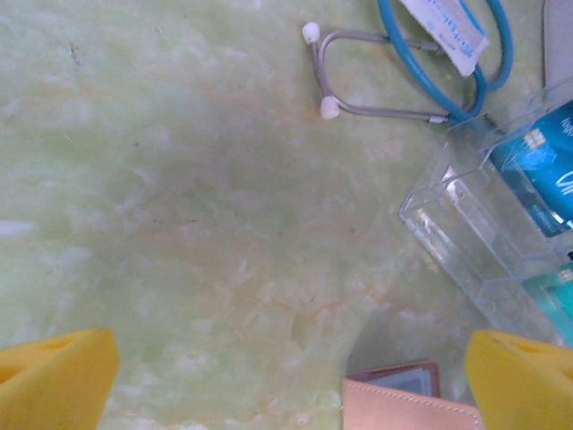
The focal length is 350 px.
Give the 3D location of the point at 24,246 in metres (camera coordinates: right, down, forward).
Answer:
(-0.111, 0.014, 0.147)

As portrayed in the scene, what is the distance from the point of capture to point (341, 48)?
25.2cm

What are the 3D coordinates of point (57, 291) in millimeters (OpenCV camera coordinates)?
(-99, 33, 150)

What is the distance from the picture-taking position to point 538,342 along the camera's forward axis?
0.257 ft

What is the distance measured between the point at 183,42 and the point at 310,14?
0.098m

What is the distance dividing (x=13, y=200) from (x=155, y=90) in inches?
3.29

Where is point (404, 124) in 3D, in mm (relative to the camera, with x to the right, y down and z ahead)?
(91, -70, 270)

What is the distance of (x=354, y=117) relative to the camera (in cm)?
24.7

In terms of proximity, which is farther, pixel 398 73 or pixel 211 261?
pixel 398 73

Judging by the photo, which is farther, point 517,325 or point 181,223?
point 517,325

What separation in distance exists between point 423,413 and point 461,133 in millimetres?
219

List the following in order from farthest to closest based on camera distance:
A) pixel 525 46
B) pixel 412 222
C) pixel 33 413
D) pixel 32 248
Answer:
pixel 525 46
pixel 412 222
pixel 32 248
pixel 33 413

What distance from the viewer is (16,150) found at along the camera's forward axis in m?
0.151

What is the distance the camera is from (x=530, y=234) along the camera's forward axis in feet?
0.837

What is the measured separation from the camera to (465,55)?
27.6 cm

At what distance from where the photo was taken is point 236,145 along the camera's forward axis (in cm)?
20.1

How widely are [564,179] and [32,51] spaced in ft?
1.017

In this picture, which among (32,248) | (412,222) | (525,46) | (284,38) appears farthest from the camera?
(525,46)

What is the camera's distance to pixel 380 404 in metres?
0.188

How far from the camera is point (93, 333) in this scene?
0.084 metres

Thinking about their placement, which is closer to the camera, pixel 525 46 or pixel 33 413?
pixel 33 413

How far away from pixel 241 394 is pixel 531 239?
23.0cm

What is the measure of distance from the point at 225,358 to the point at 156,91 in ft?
0.470
